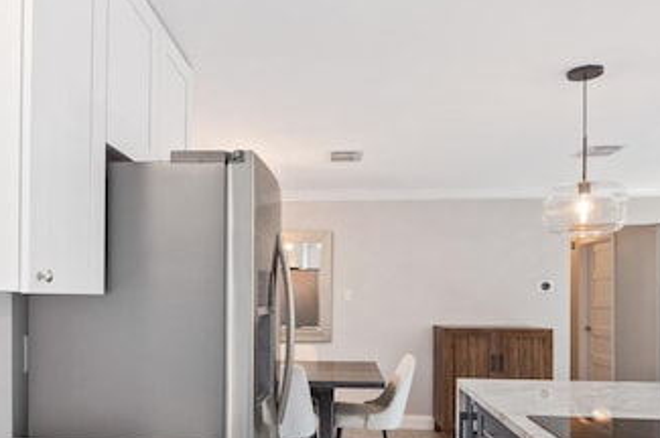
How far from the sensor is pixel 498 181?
17.8 ft

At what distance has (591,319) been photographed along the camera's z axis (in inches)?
279

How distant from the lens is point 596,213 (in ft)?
9.71

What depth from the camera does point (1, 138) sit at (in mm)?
1178

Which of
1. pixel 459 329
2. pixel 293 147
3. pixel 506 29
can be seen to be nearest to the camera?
pixel 506 29

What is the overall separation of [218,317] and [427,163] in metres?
3.39

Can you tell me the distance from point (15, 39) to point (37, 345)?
0.87m

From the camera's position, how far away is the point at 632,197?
5930 mm

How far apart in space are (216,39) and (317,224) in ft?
11.2

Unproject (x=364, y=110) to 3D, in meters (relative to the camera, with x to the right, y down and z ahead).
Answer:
(0.18, -0.61, 3.35)

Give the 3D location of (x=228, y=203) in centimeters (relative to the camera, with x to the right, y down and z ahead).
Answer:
(-30, -4, 159)

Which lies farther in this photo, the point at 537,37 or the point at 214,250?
the point at 537,37

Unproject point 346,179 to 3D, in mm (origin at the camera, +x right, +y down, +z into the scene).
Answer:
(127, -333, 5203)

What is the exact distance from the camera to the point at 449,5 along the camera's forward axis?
220 centimetres

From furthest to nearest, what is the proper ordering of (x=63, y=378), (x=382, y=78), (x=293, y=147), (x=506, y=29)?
1. (x=293, y=147)
2. (x=382, y=78)
3. (x=506, y=29)
4. (x=63, y=378)

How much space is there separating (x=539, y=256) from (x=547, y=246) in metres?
0.13

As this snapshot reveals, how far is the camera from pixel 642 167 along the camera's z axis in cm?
492

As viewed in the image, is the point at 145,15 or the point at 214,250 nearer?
the point at 214,250

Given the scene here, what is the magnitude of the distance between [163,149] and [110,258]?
698 mm

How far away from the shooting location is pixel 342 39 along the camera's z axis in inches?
96.7

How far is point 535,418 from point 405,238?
12.5ft

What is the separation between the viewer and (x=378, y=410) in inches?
150

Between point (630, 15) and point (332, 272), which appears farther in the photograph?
point (332, 272)
